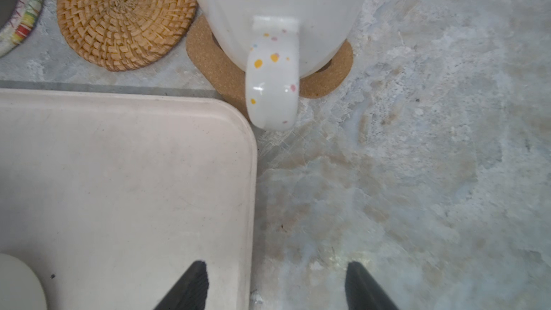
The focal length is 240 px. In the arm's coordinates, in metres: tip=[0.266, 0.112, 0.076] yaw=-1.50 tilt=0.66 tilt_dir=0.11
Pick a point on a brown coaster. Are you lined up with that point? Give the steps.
Brown coaster: at (224, 75)
Going straight down, the gripper lands at: (276, 239)
Error right in the image ≈ -0.037 m
Error up in the image ≈ 0.105 m
Image right, in the arm's axes = (cos(yaw), sin(yaw)) = (cos(-1.50), sin(-1.50)) = (0.071, -0.997)
Image up, in the arm's axes = (-sin(yaw), cos(yaw)) = (0.997, 0.071)
Move = error right × image right + error up × image up = -0.037 × (0.071, -0.997) + 0.105 × (0.997, 0.071) = (0.102, 0.044) m
New position = tip + move = (0.266, 0.112) + (0.102, 0.044) = (0.368, 0.156) m
Length of the move = √(0.102² + 0.044²) = 0.111 m
Lined up (within 0.02 m)? 0.111 ≥ 0.02, so no
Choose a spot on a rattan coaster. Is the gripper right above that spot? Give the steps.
Rattan coaster: at (126, 4)
Going straight down, the gripper lands at: (276, 239)
Error right in the image ≈ -0.112 m
Error up in the image ≈ 0.160 m
Image right, in the arm's axes = (cos(yaw), sin(yaw)) = (cos(-1.50), sin(-1.50)) = (0.071, -0.997)
Image up, in the arm's axes = (-sin(yaw), cos(yaw)) = (0.997, 0.071)
Move = error right × image right + error up × image up = -0.112 × (0.071, -0.997) + 0.160 × (0.997, 0.071) = (0.152, 0.123) m
New position = tip + move = (0.266, 0.112) + (0.152, 0.123) = (0.418, 0.235) m
Length of the move = √(0.152² + 0.123²) = 0.196 m
Lined up (within 0.02 m)? 0.196 ≥ 0.02, so no
